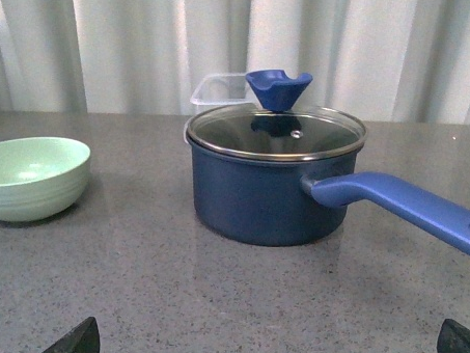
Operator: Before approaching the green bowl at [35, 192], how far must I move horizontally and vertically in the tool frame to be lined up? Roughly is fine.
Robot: It's 19 cm to the left and 9 cm down in the gripper's frame.
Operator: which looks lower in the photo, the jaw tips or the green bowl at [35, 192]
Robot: In the photo, the jaw tips appear lower than the green bowl at [35, 192].
